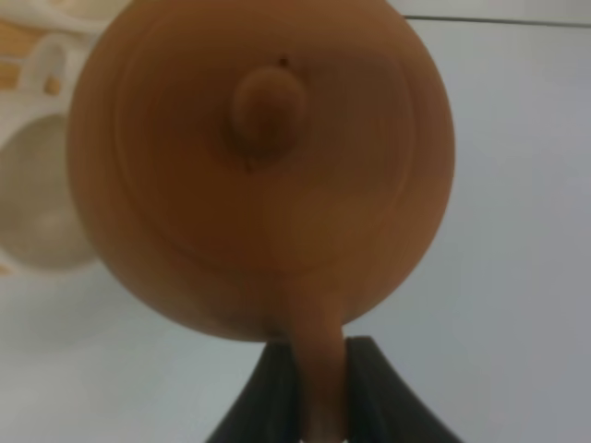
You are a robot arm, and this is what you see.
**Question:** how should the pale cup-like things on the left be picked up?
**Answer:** Grip one gently by its handle or rim and keep it upright in case there's something in it.

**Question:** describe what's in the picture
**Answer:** A round brown object with a knob-like bump in the middle is close to the camera, with dark gripper fingers at the bottom edge, pale cup-like items on the left and a plain light grey surface behind.

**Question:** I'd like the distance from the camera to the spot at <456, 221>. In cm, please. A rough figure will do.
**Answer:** 31 cm.

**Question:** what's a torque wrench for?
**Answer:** It tightens bolts or nuts to a set torque.

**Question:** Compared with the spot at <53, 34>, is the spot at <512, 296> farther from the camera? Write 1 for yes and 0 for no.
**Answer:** 1

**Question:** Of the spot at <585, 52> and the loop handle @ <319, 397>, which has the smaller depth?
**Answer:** The loop handle @ <319, 397>.

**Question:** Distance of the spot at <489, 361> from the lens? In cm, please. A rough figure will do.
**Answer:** 33 cm.

